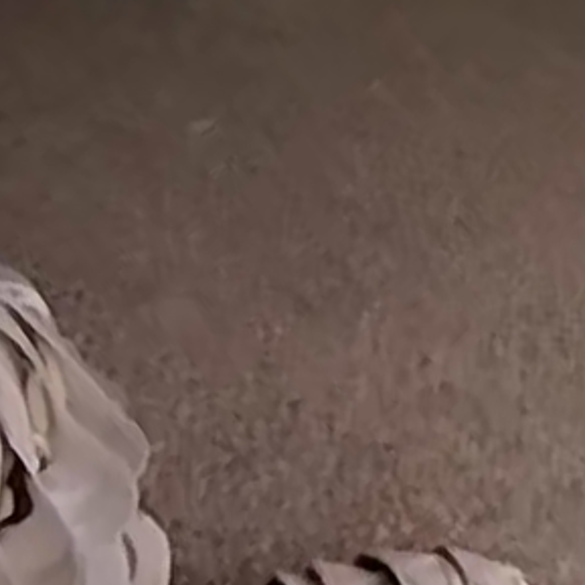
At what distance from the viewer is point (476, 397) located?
1129 mm

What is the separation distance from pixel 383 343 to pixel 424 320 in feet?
0.163

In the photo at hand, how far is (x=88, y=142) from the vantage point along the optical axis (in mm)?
1481

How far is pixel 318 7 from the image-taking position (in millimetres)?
1643

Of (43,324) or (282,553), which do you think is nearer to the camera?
(43,324)

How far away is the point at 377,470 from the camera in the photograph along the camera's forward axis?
106.0 centimetres

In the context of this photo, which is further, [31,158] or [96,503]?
[31,158]

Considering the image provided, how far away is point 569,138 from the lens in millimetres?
1413

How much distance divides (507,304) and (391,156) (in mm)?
291

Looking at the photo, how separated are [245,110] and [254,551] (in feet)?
2.124

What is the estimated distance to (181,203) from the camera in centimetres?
138.8

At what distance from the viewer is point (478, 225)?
51.77 inches

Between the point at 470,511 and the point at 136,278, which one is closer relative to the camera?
the point at 470,511

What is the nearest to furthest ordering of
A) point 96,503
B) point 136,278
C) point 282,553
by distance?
point 96,503
point 282,553
point 136,278

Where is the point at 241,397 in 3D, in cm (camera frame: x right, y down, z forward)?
(-4.4, 9.2, 114.2)

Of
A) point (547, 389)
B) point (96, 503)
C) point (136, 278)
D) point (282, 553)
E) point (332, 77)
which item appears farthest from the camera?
point (332, 77)

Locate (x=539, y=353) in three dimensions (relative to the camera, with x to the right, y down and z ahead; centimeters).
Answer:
(22.2, 5.4, 116.5)

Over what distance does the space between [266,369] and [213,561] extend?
0.206 meters

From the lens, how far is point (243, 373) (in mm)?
1166

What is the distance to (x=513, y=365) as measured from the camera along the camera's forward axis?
3.786ft

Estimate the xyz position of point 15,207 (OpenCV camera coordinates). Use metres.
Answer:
(-0.281, -0.086, 1.313)

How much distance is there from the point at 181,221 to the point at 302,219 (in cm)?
12.8

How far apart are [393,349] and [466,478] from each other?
0.151m
